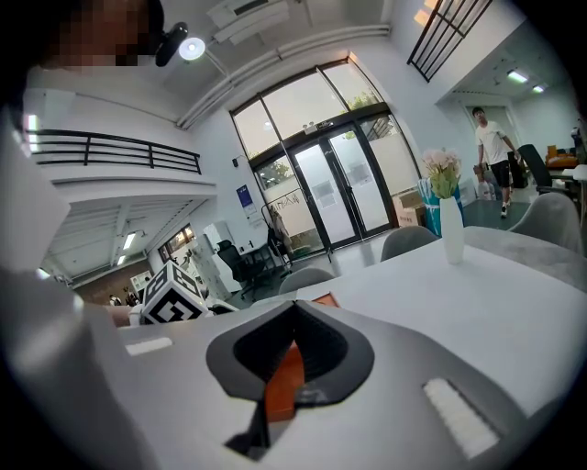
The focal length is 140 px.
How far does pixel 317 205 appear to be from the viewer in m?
2.879

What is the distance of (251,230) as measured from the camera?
301.8 cm

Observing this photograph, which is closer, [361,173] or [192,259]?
[361,173]

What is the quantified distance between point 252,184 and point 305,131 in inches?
63.22

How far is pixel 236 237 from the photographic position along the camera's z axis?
3.144 m

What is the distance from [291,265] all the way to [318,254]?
667mm

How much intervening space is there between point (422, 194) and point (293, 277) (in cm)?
228.4

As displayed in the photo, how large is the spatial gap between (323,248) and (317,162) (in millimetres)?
1831

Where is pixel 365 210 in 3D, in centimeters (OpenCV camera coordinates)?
(142.9, -45.0, 268.1)

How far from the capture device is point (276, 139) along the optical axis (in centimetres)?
274.1

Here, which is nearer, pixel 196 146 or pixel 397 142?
pixel 397 142

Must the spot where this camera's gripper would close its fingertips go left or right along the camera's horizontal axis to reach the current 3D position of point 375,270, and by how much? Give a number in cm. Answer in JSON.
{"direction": "right", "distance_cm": 31.3}

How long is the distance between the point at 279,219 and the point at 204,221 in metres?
2.191

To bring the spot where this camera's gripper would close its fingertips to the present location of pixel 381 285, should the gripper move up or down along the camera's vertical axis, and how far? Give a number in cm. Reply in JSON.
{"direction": "down", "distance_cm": 11.8}

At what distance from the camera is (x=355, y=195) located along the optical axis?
8.747 feet

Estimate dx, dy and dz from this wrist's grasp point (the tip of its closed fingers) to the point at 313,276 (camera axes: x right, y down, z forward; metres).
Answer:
(0.085, 0.153, 0.517)

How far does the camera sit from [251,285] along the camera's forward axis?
2601 mm

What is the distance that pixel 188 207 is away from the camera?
323.9 cm

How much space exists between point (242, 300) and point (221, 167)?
2.977 meters

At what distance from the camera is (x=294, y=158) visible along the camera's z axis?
277.0 cm

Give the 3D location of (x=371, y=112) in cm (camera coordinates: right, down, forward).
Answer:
(157.0, -249.5, 213.2)

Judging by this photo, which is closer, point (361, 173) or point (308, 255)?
point (361, 173)

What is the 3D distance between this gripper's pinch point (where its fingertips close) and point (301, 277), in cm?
56.4

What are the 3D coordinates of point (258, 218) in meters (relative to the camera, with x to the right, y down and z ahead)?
(-0.825, -0.311, 2.927)

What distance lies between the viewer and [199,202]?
3135 mm
